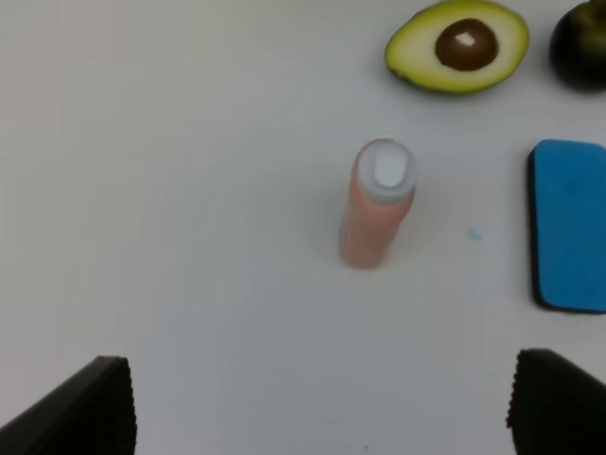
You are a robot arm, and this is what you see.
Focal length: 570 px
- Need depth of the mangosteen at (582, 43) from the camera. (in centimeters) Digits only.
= 38.3
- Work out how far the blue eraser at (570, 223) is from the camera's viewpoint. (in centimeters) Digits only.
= 37.3
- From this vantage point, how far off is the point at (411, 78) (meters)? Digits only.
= 0.395
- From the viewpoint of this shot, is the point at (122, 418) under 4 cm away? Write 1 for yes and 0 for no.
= 0
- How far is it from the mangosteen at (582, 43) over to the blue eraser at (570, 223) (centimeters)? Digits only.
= 12.0
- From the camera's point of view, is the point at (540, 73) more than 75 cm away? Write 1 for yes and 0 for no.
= 0
